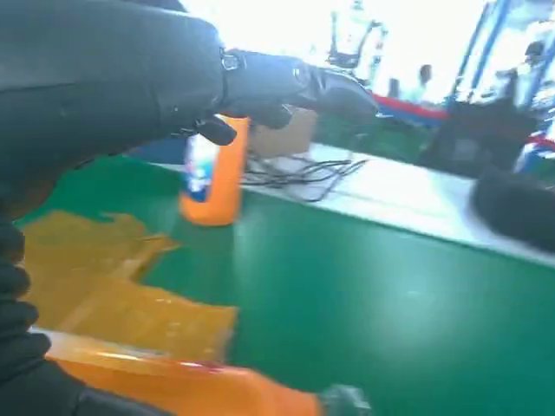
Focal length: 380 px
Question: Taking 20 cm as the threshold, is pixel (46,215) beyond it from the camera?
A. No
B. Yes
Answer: B

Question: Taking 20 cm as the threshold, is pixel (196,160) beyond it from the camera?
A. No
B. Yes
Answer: B

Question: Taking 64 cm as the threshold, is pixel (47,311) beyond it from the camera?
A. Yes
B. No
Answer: B

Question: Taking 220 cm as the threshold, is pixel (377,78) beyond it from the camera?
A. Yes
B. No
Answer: A

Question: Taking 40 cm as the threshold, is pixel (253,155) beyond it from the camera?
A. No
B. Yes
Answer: B

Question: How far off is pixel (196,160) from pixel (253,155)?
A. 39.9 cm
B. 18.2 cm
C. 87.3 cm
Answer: A

